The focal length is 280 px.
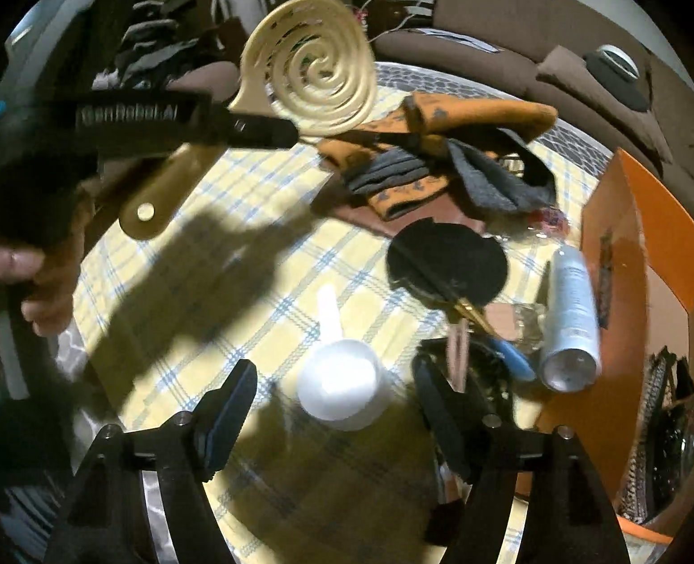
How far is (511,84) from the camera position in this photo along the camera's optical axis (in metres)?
0.622

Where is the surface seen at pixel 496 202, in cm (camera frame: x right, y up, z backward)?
(10.5, 5.6, -16.9)

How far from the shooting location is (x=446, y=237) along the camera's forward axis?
0.178 metres

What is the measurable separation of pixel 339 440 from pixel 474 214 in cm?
18.0

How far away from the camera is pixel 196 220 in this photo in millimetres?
227

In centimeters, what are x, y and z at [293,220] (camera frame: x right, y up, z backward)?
(-4.2, 4.9, -21.3)

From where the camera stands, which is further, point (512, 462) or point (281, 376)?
point (281, 376)

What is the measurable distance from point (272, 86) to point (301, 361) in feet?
0.505

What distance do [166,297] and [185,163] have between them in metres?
0.125

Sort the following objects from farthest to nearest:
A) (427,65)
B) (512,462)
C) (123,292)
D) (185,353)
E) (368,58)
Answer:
(427,65) → (123,292) → (185,353) → (368,58) → (512,462)

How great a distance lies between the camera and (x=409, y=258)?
0.171 meters

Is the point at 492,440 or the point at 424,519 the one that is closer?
the point at 492,440

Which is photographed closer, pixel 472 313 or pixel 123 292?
pixel 472 313

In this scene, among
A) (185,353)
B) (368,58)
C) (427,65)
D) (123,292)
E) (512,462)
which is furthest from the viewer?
(427,65)

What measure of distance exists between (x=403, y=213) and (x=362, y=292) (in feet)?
0.233

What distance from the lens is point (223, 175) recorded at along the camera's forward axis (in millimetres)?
260

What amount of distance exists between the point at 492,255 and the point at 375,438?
13.1cm

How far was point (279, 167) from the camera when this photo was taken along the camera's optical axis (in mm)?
253

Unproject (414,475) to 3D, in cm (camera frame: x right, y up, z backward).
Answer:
(3.7, -10.1, -11.6)

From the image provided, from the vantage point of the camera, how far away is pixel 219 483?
0.376 ft

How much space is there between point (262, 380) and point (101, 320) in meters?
0.179

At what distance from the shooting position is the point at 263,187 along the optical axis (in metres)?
0.240

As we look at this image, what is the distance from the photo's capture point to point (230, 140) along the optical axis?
0.343 feet
